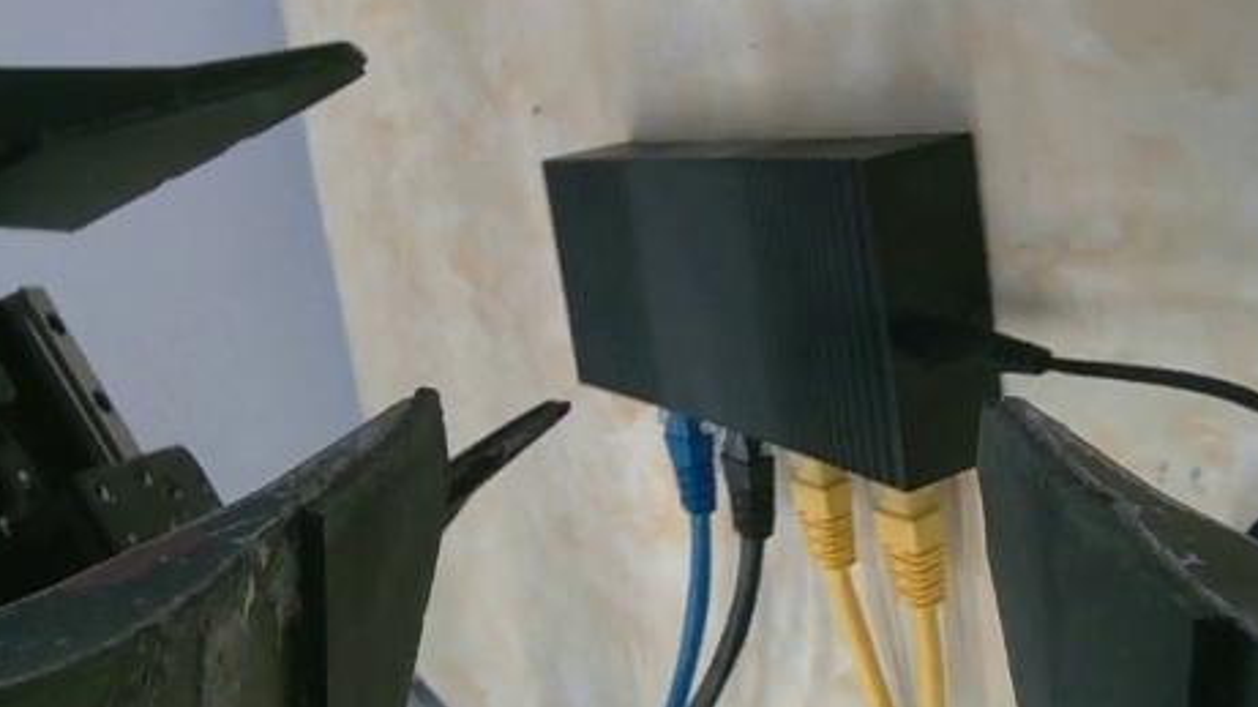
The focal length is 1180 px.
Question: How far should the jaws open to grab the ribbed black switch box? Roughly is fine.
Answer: 7 centimetres

